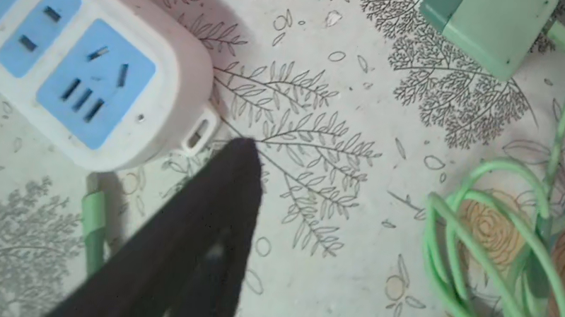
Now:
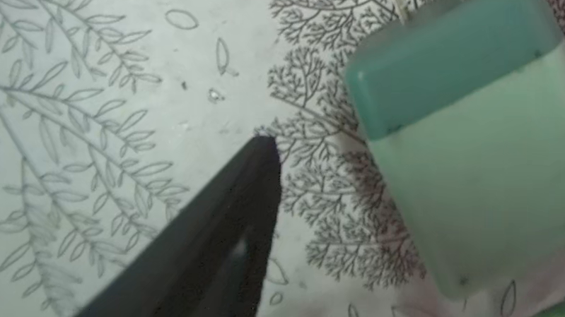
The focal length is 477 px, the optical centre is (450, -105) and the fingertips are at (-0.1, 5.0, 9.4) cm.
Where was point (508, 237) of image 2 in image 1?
[516, 34]
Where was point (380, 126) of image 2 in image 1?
[443, 19]
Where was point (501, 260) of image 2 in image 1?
[518, 45]
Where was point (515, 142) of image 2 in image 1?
out of view
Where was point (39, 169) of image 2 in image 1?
[295, 174]
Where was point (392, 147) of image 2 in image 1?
[452, 24]
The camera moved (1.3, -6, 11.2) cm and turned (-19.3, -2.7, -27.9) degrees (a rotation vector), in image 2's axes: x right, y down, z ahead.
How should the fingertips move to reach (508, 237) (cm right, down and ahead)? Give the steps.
Same point in image 1: (516, 34)
Lens distortion: small
With the camera's turn undone = (516, 34) rotated by (19.3, 2.7, 27.9) degrees = (502, -105)
Disparity in y = -105 - 237 = -342 px
Pixels from centre = -105 - (-105) = 0 px
Depth = (focal length * move down - pixels from centre * move ahead) / disparity = (477 * (-6) - 0 * 11.2) / (-342) = (-2862 - 0) / (-342) = -2862 / (-342) = 8.4 cm
Right of the camera ~ 1.0 cm
Down from the camera ~ 5.6 cm
From the fingertips = (right, down, depth) - fingertips = (1.0, 5.6, 8.4) - (-0.1, 5.0, 9.4) = (1.1, 0.6, -1.0) cm
Would closing now pinch that exact spot? yes
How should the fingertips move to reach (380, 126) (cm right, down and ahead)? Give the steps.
Same point in image 1: (443, 19)
Lens distortion: small
With the camera's turn undone = (443, 19) rotated by (19.3, 2.7, 27.9) degrees = (447, -150)
Disparity in y = -150 - 126 = -276 px
Pixels from centre = -150 - (-105) = -45 px
Depth = (focal length * move down - pixels from centre * move ahead) / disparity = (477 * (-6) - (-45) * 11.2) / (-276) = (-2862 - (-504)) / (-276) = -2358 / (-276) = 8.5 cm
Right of the camera ~ -1.3 cm
Down from the camera ~ 3.9 cm
From the fingertips = (right, down, depth) - fingertips = (-1.3, 3.9, 8.5) - (-0.1, 5.0, 9.4) = (-1.2, -1.1, -0.9) cm
Would closing now pinch that exact spot? maybe
